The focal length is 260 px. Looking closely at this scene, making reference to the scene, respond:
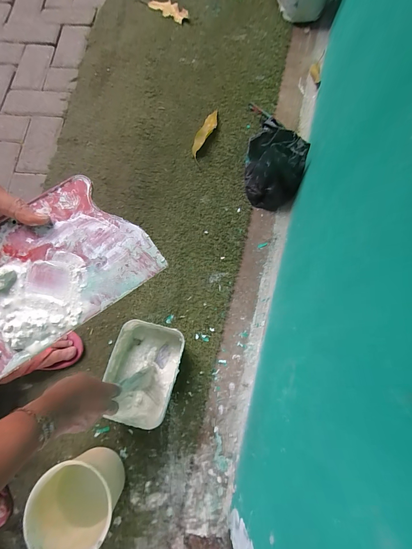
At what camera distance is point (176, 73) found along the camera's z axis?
924 millimetres

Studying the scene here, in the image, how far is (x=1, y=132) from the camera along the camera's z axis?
2.742 feet

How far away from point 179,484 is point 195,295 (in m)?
0.411

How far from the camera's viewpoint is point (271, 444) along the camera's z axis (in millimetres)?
406

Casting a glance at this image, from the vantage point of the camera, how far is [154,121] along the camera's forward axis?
81.7 cm

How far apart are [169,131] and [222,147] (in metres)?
0.172

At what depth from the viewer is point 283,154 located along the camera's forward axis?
61.9 cm

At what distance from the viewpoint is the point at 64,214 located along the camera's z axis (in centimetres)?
28.6

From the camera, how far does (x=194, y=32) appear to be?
94.4 cm

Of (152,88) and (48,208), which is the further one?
(152,88)

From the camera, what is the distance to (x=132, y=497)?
1.810ft

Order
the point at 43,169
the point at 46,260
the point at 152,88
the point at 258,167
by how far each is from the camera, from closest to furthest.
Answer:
1. the point at 46,260
2. the point at 258,167
3. the point at 43,169
4. the point at 152,88

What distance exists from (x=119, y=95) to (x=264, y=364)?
963mm

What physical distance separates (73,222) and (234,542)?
22.41 inches

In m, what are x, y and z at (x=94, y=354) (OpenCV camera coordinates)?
(-0.272, 0.196, 0.635)

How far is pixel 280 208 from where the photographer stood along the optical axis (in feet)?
2.415

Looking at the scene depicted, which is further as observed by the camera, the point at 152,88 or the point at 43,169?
the point at 152,88

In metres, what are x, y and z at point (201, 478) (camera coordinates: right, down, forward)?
(-0.010, 0.445, 0.567)

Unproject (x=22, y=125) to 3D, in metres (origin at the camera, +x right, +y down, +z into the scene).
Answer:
(-0.595, -0.483, 0.845)

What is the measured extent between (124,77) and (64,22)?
0.472m

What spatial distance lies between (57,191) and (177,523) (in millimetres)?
680

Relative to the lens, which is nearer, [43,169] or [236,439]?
[236,439]

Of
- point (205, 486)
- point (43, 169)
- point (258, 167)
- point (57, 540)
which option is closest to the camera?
point (57, 540)
